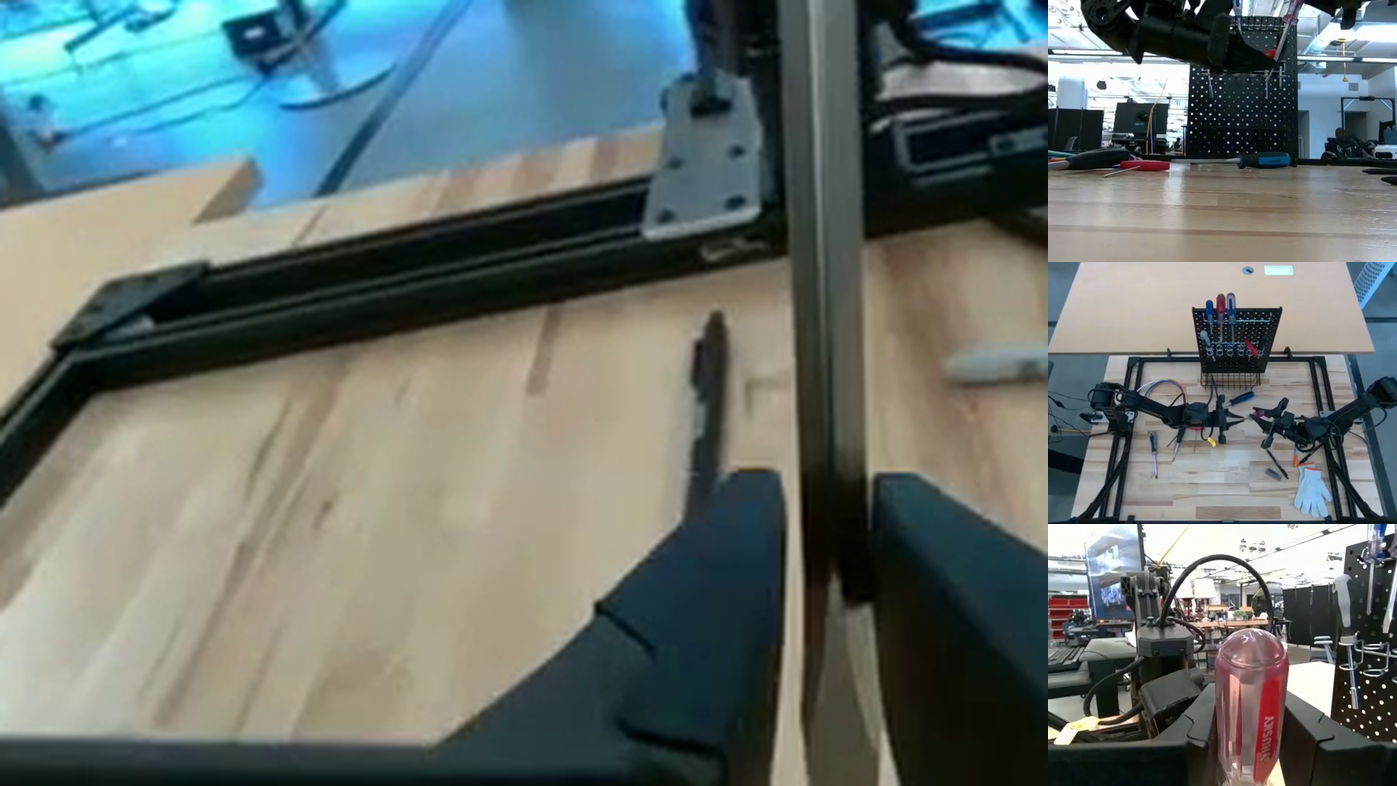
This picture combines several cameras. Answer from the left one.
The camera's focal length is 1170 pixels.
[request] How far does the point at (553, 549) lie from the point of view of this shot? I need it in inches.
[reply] 15.1
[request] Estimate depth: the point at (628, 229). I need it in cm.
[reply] 50.7
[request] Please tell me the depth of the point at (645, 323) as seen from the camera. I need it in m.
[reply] 0.478
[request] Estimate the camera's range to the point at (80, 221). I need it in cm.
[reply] 87.1
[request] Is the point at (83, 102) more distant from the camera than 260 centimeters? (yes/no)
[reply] Yes
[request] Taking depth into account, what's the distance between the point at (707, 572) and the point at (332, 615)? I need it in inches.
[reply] 12.8
